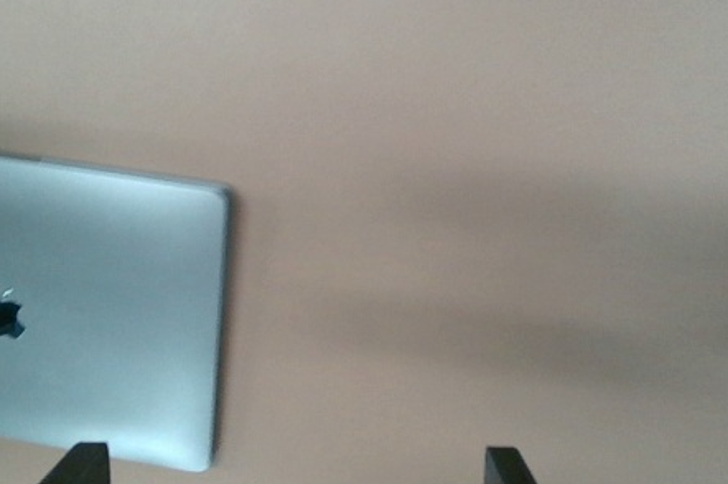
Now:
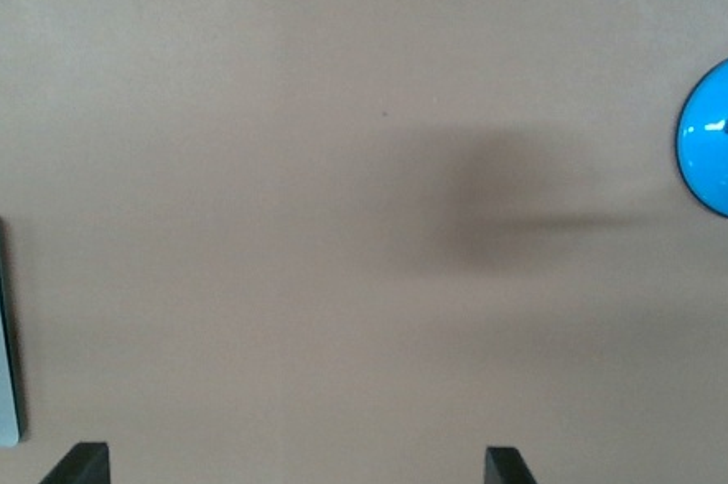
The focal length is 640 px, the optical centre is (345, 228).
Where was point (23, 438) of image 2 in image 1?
[214, 463]
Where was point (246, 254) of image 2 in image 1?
[551, 293]
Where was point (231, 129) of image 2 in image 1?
[576, 127]
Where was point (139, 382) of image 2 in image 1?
[370, 425]
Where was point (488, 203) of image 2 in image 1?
out of view
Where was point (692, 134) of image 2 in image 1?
out of view
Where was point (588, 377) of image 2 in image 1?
out of view
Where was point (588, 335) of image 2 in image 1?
out of view
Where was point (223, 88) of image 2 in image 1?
[579, 69]
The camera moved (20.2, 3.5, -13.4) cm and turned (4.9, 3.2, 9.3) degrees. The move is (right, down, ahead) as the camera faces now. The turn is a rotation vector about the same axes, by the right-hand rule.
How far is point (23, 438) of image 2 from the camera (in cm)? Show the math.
Same point in image 1: (214, 463)
Lens distortion: small
Corrected for the turn = (214, 463) rotated by (-4.9, -3.2, -9.3) degrees = (217, 553)
Disparity in x = 217 - 23 = 194 px
Pixels from centre = 217 - 345 = -128 px
Depth = (focal length · move right - pixels from centre · move ahead) / disparity = (640 · 20.2 - (-128) · (-13.4)) / 194 = (12928 - 1715.2) / 194 = 11212.8 / 194 = 57.8 cm
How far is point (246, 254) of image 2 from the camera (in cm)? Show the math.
Same point in image 1: (551, 293)
Lens distortion: small
Corrected for the turn = (551, 293) rotated by (-4.9, -3.2, -9.3) degrees = (526, 316)
Disparity in x = 526 - 246 = 280 px
Pixels from centre = 526 - 345 = 181 px
Depth = (focal length · move right - pixels from centre · move ahead) / disparity = (640 · 20.2 - 181 · (-13.4)) / 280 = (12928 - (-2425.4)) / 280 = 15353.4 / 280 = 54.8 cm
